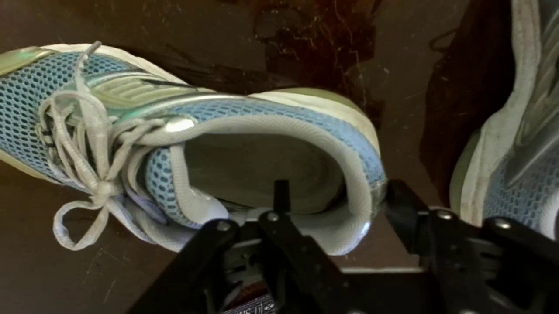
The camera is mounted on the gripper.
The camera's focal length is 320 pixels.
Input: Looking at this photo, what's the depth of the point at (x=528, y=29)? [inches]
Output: 7.3 in.
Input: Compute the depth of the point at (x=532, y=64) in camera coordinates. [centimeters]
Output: 18.5 cm.
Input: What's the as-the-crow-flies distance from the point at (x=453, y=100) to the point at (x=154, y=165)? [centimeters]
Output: 19.5 cm.
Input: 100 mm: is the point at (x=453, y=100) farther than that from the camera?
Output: Yes.
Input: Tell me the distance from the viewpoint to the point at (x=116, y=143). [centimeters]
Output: 14.5 cm.
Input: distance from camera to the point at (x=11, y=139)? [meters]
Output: 0.186 m.
